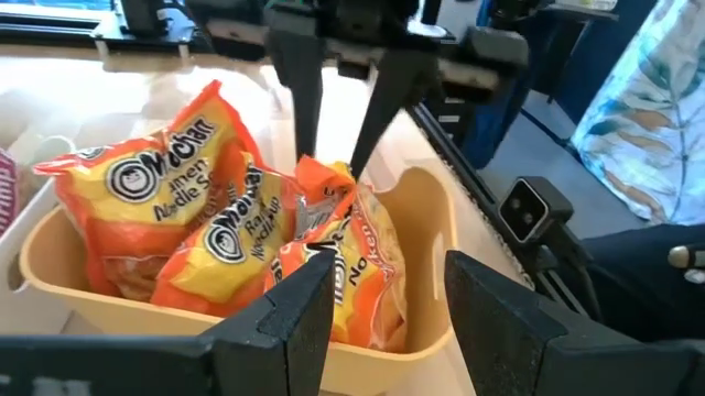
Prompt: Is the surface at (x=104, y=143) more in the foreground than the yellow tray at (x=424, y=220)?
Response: nope

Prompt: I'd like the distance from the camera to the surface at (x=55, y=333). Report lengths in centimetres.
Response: 20.0 cm

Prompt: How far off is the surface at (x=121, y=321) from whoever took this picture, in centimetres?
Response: 15.6 cm

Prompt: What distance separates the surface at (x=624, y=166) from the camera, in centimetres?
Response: 200.9 cm

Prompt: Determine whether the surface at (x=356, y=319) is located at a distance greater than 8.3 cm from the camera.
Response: yep

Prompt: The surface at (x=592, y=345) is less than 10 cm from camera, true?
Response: yep

